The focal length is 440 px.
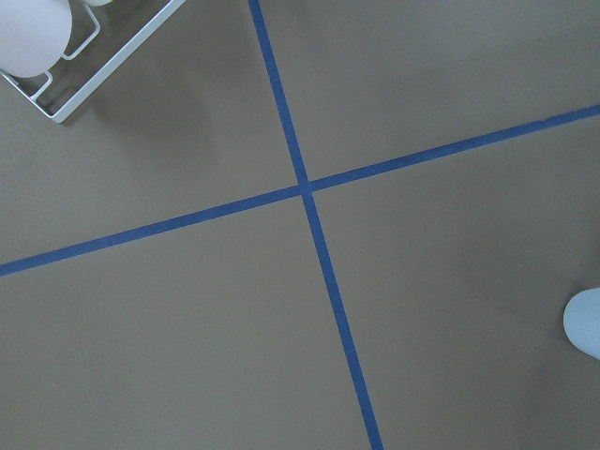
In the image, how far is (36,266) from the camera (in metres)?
0.40

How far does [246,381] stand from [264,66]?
0.962 feet

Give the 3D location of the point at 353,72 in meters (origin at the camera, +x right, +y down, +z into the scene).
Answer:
(0.051, -0.148, 0.418)

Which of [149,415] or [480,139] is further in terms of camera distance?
[480,139]

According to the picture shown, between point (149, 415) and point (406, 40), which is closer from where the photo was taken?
point (149, 415)

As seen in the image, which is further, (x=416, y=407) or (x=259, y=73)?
(x=259, y=73)

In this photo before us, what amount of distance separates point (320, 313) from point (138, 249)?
0.577ft

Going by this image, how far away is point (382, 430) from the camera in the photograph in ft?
1.26

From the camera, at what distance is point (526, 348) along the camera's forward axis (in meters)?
0.39

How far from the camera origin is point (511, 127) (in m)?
0.41

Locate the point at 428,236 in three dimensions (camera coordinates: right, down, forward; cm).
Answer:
(11.8, 0.8, 40.2)

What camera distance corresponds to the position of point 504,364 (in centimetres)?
39.1

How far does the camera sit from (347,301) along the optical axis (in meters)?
0.40

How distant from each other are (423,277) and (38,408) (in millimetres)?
363

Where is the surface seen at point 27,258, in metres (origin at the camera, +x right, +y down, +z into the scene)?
(-0.250, 0.028, 0.398)

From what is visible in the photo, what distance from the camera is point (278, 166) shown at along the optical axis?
0.41 metres

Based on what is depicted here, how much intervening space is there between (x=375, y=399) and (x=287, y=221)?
178mm

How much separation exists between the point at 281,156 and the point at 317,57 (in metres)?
0.10

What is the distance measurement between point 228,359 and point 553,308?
29.8cm

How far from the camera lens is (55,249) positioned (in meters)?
0.40

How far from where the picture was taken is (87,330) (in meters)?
0.39
